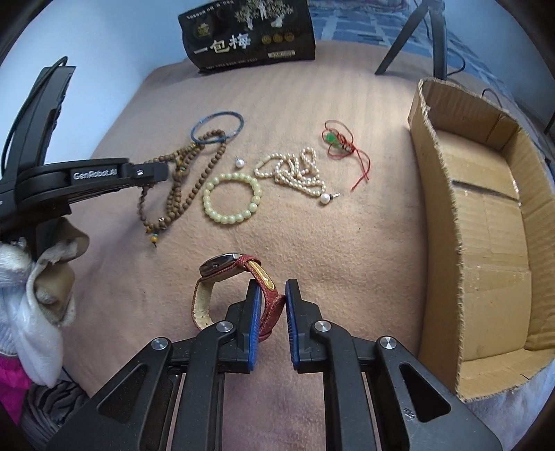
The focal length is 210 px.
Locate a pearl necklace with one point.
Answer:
(295, 172)

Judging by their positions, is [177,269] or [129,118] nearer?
[177,269]

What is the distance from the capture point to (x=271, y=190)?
19.4 centimetres

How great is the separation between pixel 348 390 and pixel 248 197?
6.88 inches

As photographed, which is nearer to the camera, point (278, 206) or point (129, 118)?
point (278, 206)

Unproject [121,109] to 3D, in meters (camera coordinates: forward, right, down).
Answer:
(0.386, -0.398, -0.316)

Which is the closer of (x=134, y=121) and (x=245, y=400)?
(x=245, y=400)

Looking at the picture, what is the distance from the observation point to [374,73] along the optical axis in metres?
0.24

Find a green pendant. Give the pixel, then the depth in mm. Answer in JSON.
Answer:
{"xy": [338, 141], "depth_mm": 195}

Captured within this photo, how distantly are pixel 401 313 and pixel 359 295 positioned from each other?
0.124ft

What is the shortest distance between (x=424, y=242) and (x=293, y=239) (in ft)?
0.36

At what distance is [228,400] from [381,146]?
0.28m

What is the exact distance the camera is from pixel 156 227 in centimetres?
20.7

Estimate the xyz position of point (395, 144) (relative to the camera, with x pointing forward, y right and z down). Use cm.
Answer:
(18.4, 12.7, -8.9)

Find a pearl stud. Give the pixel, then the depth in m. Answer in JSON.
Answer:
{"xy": [239, 162], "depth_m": 0.210}

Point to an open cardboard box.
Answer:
(486, 222)

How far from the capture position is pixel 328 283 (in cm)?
15.2

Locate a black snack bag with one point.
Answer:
(248, 35)

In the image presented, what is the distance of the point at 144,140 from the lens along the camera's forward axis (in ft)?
0.95

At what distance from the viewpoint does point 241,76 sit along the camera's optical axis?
296mm

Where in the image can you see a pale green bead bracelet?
(231, 198)

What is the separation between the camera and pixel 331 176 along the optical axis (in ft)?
0.61

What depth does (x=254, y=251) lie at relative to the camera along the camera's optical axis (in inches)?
6.88
